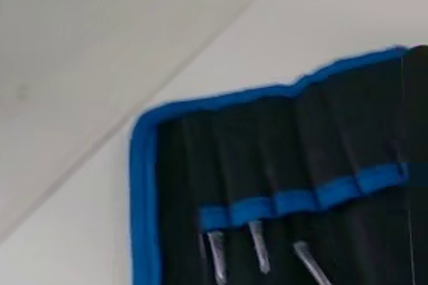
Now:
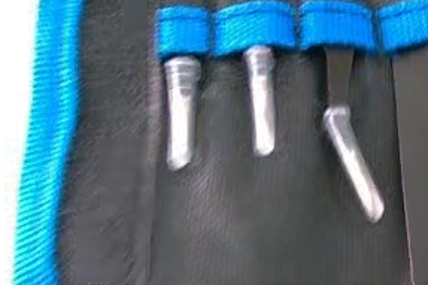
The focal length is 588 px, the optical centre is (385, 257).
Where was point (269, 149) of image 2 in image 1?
[267, 269]
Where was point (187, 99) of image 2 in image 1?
[221, 250]
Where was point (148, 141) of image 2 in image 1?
[203, 273]
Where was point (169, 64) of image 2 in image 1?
[207, 235]
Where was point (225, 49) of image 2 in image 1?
[237, 224]
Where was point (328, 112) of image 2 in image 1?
[295, 245]
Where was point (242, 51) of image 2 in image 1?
[246, 223]
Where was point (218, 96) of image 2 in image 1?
[235, 247]
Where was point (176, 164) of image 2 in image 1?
[219, 284]
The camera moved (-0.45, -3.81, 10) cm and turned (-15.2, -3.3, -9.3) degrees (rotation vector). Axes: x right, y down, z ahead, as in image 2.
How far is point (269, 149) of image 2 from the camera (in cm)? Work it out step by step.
Match in image 1: (267, 269)
Lens distortion: small
With the camera's turn undone = (267, 269) rotated by (15.2, 3.3, 9.3) degrees = (311, 94)
Disparity in y = 94 - 149 = -55 px
Pixels from centre = 94 - 257 = -163 px
Depth = (focal length * move down - pixels from centre * move ahead) / disparity = (588 * (-3.81) - (-163) * 10) / (-55) = (-2240.28 - (-1630)) / (-55) = -610.28 / (-55) = 11.1 cm
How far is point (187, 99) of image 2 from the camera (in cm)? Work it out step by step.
Match in image 1: (221, 250)
Lens distortion: small
With the camera's turn undone = (221, 250) rotated by (15.2, 3.3, 9.3) degrees = (267, 67)
Disparity in x = 267 - 187 = 80 px
Pixels from centre = 267 - 385 = -118 px
Depth = (focal length * move right - pixels from centre * move ahead) / disparity = (588 * (-0.45) - (-118) * 10) / 80 = (-264.6 - (-1180)) / 80 = 915.4 / 80 = 11.4 cm
